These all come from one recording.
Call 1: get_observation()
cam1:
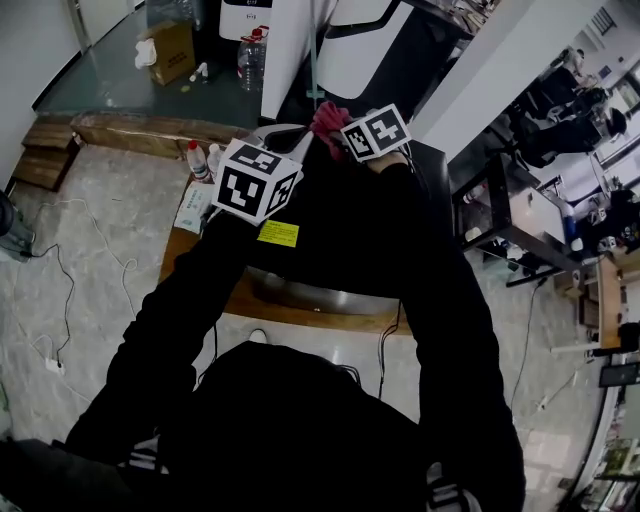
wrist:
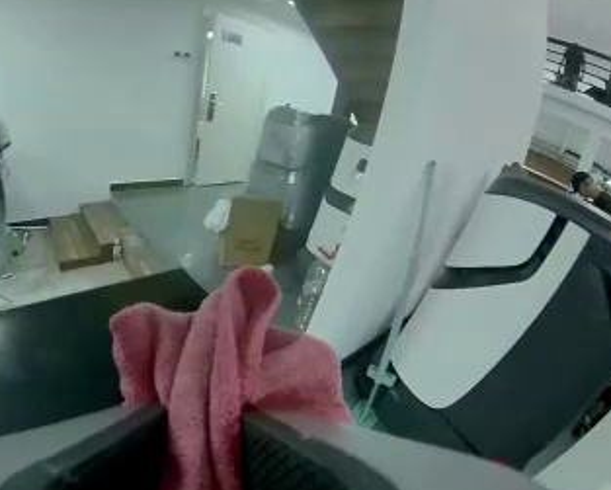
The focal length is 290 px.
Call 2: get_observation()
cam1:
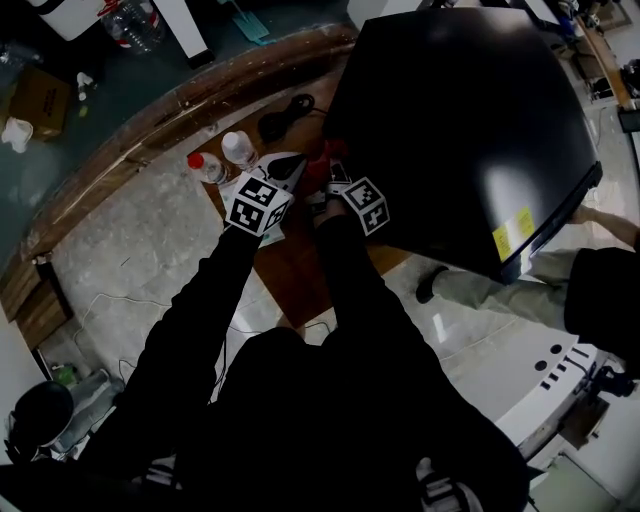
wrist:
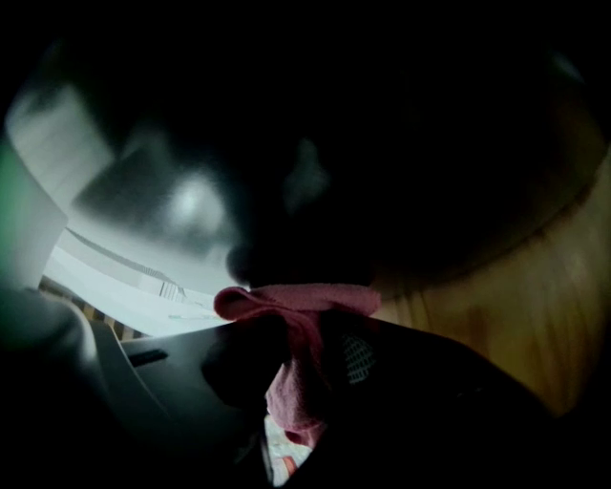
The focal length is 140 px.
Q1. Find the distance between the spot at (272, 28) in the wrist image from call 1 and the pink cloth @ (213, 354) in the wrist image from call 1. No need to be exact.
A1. Estimated: 4.4 metres.

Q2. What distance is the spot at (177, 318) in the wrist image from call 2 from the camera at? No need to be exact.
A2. 0.7 metres, roughly.

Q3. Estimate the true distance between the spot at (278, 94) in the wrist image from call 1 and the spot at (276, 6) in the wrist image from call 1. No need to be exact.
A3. 1.2 metres or so.

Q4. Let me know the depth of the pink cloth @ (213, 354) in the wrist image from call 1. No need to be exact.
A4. 0.1 metres or so.

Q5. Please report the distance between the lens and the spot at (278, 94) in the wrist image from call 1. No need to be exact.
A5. Its depth is about 3.9 metres.

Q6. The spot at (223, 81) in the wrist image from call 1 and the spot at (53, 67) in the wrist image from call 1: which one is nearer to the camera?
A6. Going with the spot at (53, 67) in the wrist image from call 1.

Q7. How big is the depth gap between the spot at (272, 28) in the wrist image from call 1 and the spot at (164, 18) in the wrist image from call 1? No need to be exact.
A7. It's 1.0 metres farther away.

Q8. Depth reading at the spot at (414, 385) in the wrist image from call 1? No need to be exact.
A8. I'd estimate 1.2 metres.

